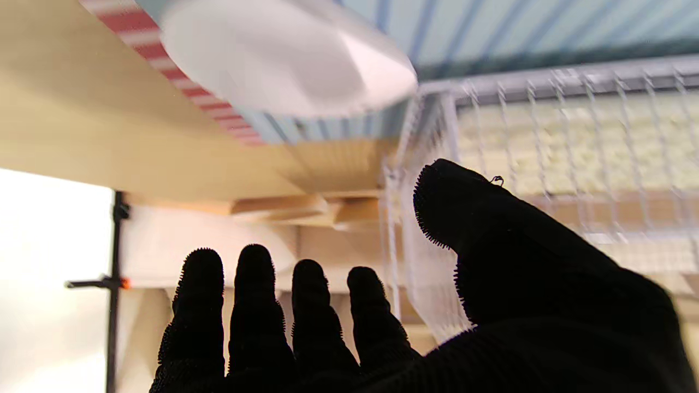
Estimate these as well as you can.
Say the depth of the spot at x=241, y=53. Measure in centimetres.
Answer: Approximately 14.0 centimetres.
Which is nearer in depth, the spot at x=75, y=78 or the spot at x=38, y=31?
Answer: The spot at x=38, y=31 is closer to the camera.
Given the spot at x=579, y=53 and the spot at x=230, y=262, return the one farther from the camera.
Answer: The spot at x=230, y=262, I'd say.
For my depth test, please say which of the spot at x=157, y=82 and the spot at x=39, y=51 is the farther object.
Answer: That would be the spot at x=157, y=82.
